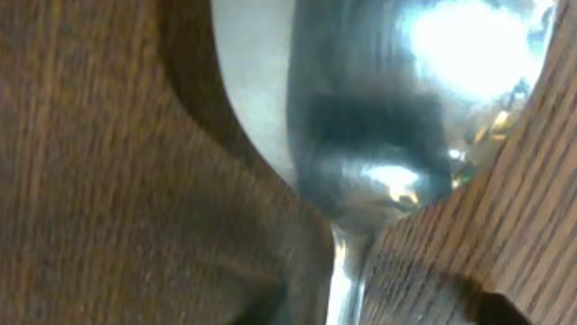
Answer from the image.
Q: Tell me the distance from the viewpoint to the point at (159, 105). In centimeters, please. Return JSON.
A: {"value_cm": 8.4}
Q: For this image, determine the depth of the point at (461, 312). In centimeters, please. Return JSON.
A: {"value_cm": 9.6}
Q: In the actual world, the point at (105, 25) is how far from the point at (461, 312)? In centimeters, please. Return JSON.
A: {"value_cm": 7.5}
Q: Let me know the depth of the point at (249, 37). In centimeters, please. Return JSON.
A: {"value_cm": 6.5}
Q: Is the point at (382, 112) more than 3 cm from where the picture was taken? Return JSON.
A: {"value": true}
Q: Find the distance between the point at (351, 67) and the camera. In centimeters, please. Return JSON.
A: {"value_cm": 6.4}
